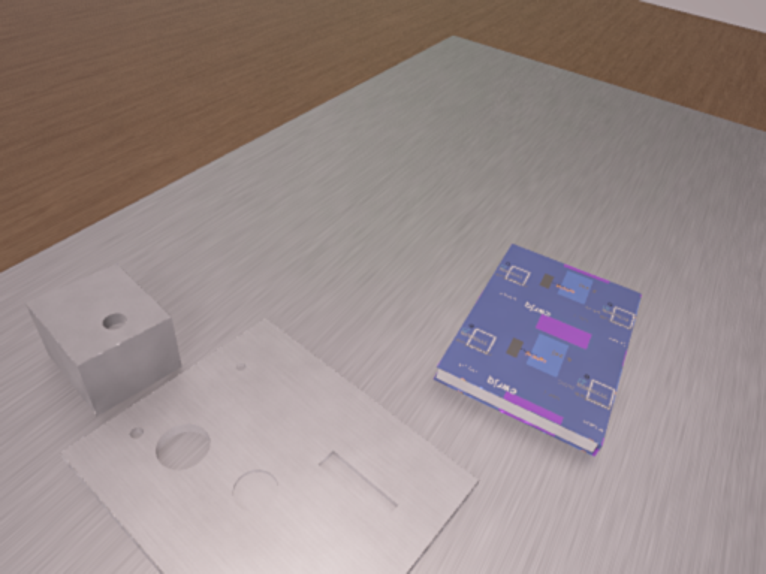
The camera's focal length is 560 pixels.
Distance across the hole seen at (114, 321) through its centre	1.4cm
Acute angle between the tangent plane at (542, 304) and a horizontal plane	0 degrees
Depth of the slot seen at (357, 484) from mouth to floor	0.4cm
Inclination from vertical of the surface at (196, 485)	90 degrees
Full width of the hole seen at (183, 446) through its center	3.1cm
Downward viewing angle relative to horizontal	42 degrees
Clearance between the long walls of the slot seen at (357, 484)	1.3cm
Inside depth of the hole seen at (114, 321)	0.9cm
